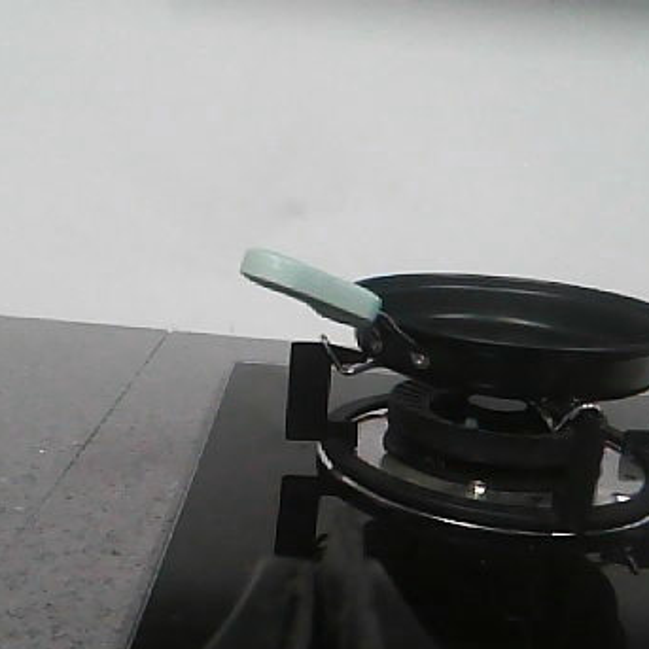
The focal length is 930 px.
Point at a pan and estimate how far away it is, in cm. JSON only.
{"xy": [530, 330], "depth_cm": 50.4}
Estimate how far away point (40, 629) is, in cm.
30.4
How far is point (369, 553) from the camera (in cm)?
37.3
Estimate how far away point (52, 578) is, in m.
0.336
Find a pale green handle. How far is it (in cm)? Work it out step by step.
Pixel: (341, 301)
Opposite edges: (243, 262), (377, 315)
Size in the image = √((377 - 243)² + (315 - 262)²) = 144 px
Physical size ≈ 5.5 cm
Distance = focal length · physical size / size in the image = 930 · 5.5 / 144 = 35.5 cm
